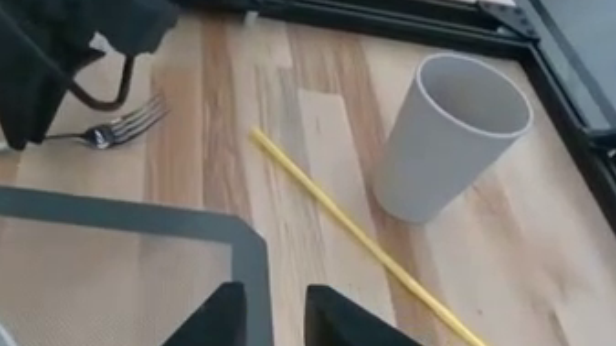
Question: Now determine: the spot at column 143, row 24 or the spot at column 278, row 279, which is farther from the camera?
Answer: spot at column 278, row 279

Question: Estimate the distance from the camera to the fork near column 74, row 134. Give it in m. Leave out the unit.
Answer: 0.429

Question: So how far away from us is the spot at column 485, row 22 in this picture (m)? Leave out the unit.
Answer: 0.717

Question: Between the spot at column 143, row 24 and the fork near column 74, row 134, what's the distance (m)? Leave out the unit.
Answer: 0.128

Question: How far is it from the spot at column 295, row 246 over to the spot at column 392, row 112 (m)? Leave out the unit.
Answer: 0.202

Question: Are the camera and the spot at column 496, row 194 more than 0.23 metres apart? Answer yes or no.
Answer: Yes.

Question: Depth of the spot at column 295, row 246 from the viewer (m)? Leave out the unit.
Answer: 0.426

